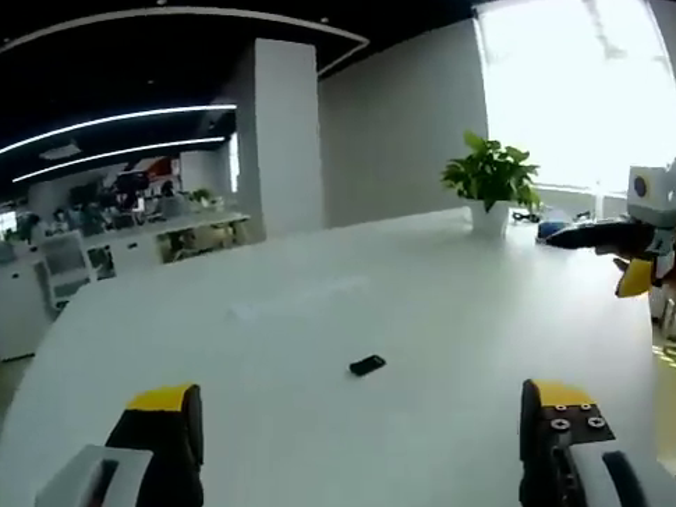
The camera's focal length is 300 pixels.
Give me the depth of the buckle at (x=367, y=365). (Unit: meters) 0.341
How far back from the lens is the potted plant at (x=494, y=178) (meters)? 0.868
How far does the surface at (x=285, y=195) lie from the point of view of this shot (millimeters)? 2926
